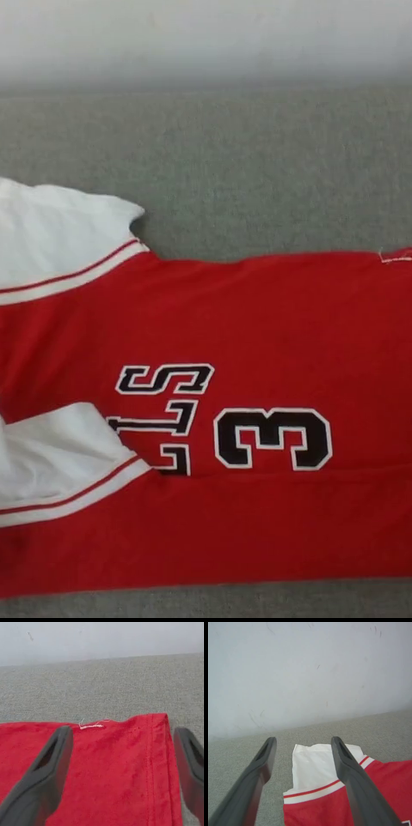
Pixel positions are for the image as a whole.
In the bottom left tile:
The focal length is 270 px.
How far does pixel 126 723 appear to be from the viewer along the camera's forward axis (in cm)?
26.6

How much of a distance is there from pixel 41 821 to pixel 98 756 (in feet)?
0.554

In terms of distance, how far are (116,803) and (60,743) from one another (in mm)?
130

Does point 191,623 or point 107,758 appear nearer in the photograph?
point 107,758

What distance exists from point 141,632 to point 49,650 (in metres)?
0.198

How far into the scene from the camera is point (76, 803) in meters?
0.220

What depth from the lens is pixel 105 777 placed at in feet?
0.758

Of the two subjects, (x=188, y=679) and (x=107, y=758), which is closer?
(x=107, y=758)

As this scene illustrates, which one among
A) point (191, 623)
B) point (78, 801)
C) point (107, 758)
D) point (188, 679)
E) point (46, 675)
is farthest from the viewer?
point (191, 623)

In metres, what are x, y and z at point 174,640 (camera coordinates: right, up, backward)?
(0.138, 0.160, -0.493)

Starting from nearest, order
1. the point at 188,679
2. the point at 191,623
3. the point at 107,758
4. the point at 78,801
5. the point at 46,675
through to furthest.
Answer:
the point at 78,801 < the point at 107,758 < the point at 188,679 < the point at 46,675 < the point at 191,623

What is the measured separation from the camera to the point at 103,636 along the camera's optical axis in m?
0.514

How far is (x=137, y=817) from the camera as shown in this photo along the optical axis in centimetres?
20.2

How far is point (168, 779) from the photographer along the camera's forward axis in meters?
0.217

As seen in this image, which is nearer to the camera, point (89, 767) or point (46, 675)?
point (89, 767)

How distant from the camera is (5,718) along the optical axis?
318 millimetres

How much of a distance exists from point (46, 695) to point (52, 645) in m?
0.243

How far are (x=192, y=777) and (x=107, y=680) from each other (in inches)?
11.02

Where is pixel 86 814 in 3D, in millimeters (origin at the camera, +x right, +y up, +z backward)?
(-12, -69, -212)

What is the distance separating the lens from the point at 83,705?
314 mm

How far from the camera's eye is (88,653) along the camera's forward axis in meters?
0.547

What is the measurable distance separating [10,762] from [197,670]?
249 millimetres

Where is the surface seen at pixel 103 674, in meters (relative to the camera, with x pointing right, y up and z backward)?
(0.002, 0.071, -0.374)
